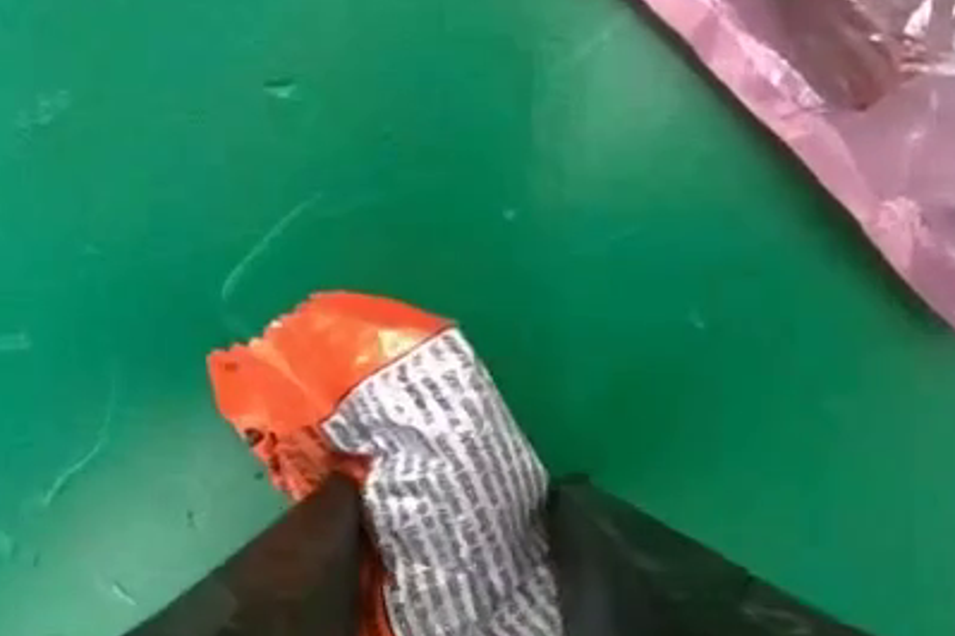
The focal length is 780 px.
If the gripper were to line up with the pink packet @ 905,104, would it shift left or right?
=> Right.
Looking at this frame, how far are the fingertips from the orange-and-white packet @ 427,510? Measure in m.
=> Close to 0.017 m.
